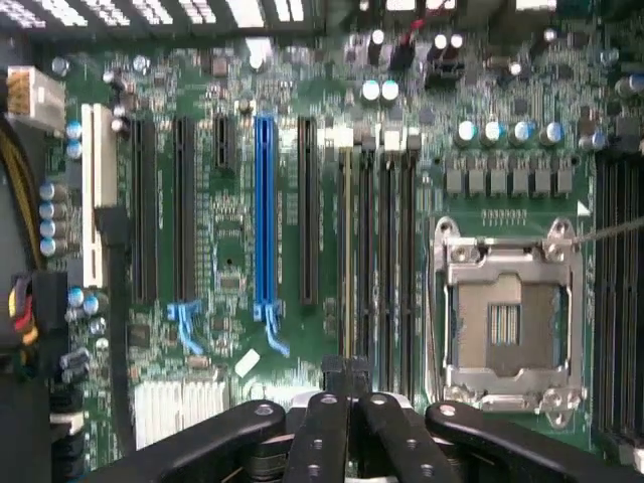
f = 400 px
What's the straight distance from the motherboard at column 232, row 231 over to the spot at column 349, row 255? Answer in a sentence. Measured point to point, the motherboard at column 232, row 231 and the spot at column 349, row 255 are 5.9 cm apart.
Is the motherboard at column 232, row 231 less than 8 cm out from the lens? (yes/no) No.
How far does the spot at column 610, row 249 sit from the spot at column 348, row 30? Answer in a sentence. The distance separating the spot at column 348, row 30 and the spot at column 610, row 249 is roughly 16.6 cm.
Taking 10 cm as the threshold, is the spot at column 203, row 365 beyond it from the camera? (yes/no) Yes.
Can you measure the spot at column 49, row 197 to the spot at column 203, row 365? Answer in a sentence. The direct distance between the spot at column 49, row 197 and the spot at column 203, row 365 works out to 11.3 cm.
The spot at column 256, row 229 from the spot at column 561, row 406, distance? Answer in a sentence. Measured point to point, the spot at column 256, row 229 and the spot at column 561, row 406 are 17.0 cm apart.
